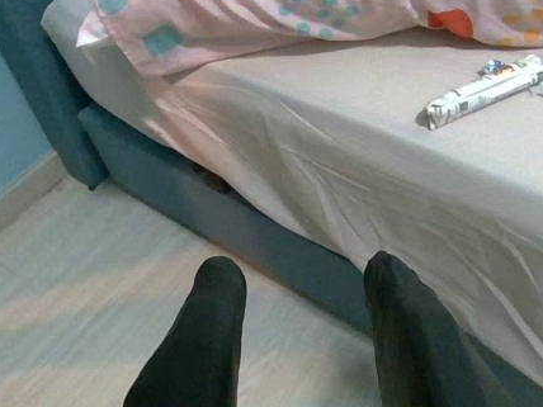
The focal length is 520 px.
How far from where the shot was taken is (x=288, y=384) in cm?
75.5

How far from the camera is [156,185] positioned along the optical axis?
853 mm

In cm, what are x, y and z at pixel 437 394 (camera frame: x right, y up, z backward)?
(2.1, -2.5, -6.8)

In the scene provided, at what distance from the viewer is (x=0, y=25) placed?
2.436ft

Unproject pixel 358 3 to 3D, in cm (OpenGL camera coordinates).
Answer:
(8.2, 19.1, -49.0)

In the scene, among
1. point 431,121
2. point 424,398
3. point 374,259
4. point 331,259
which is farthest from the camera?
point 331,259

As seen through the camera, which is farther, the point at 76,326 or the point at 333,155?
the point at 76,326

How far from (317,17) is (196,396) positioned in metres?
0.491

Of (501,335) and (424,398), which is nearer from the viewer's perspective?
(424,398)

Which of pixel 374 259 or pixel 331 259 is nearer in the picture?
pixel 374 259

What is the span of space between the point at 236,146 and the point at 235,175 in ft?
0.155

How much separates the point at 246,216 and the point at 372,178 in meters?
0.259

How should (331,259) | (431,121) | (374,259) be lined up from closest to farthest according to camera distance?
(374,259), (431,121), (331,259)

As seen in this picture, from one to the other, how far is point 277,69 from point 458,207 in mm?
231

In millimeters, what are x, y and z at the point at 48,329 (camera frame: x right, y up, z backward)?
(-359, -202, -829)

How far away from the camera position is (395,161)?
483mm

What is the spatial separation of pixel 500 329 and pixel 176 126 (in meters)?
0.435

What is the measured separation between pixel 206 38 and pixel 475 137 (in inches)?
11.26

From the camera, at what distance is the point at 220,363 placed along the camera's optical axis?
0.072 metres

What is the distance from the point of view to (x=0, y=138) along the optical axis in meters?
0.879

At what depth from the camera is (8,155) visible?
2.970 ft

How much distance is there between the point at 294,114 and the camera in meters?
0.525

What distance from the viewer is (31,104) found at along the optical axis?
88.3 cm
